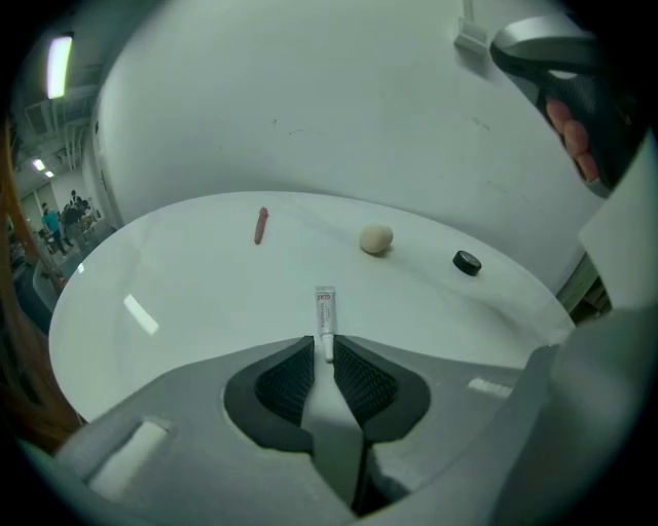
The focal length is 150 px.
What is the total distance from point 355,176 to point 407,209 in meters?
0.184

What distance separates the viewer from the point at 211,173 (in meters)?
0.503

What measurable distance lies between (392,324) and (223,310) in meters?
0.156

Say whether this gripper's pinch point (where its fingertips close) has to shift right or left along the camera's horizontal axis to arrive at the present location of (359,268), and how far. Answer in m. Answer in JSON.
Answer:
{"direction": "right", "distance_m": 0.031}

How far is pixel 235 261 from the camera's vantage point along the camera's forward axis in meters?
0.176

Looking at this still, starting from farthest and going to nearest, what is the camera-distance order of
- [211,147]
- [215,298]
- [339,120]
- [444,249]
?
[211,147], [339,120], [444,249], [215,298]

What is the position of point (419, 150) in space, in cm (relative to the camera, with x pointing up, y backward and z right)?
(29.9, -32.8, 24.6)

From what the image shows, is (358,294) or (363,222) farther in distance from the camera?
(363,222)

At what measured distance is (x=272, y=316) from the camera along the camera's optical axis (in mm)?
126

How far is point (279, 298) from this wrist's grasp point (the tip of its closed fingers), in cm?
6.7

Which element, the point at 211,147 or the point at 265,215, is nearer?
the point at 265,215

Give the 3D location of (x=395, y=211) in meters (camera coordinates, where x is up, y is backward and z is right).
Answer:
(0.144, -0.411, 0.191)

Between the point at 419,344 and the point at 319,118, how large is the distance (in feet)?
1.760

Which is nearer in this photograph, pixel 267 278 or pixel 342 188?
pixel 267 278

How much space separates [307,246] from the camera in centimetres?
21.7

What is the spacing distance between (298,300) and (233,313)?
0.061m

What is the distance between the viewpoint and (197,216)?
27.1 cm

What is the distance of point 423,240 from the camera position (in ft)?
0.914

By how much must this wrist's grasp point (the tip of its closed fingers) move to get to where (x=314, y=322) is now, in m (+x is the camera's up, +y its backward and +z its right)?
(-0.002, -0.025, -0.021)

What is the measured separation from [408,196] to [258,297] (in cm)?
46.0

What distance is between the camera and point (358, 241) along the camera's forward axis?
24.2cm

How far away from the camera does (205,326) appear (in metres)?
0.107

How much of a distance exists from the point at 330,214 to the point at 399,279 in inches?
8.08

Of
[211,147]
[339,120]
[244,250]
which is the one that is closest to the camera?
[244,250]

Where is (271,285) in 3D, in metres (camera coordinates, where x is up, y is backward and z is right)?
(-0.025, -0.155, -0.058)

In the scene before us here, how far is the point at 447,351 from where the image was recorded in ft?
0.371
